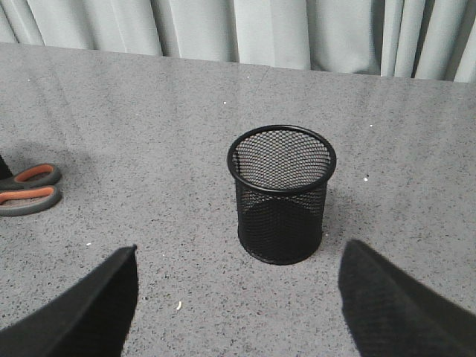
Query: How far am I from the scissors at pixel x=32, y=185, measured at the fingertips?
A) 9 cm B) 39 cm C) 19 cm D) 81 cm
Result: B
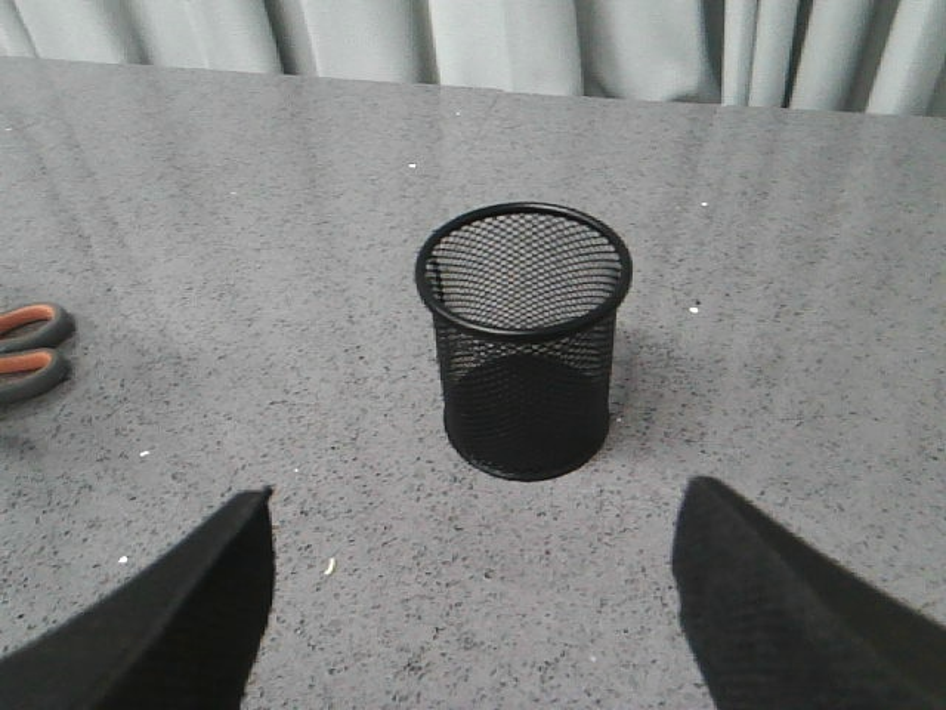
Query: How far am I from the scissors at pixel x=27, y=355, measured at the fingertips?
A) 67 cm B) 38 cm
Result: B
